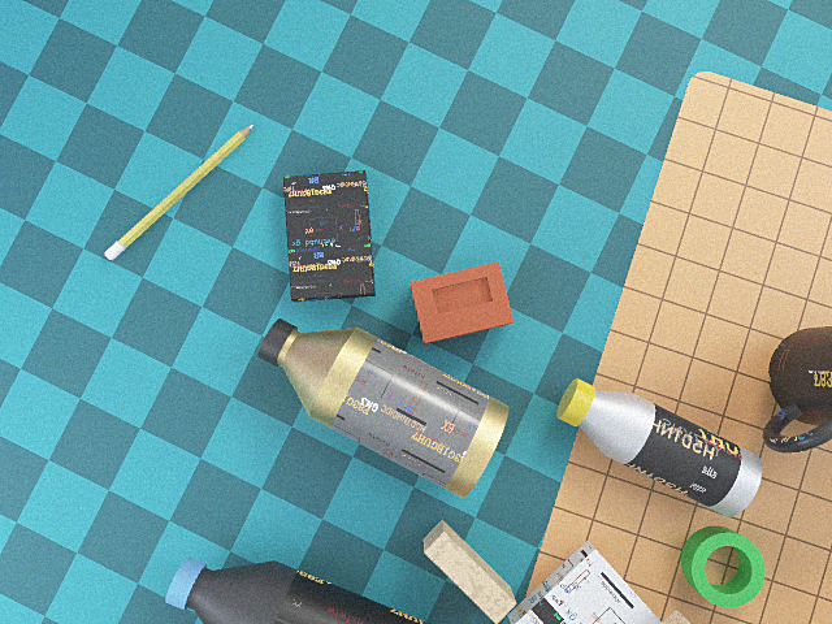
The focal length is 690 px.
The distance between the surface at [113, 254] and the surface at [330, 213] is 6 in.
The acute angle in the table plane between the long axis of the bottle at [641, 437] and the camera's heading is 61 degrees.
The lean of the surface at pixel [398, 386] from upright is 68 degrees.
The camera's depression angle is 86 degrees.
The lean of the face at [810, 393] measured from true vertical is 0 degrees.
